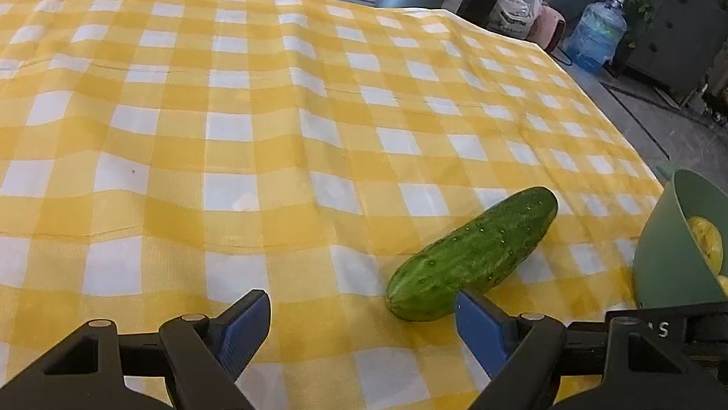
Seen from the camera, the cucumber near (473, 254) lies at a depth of 20.6 cm.
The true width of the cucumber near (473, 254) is 3.6 cm.
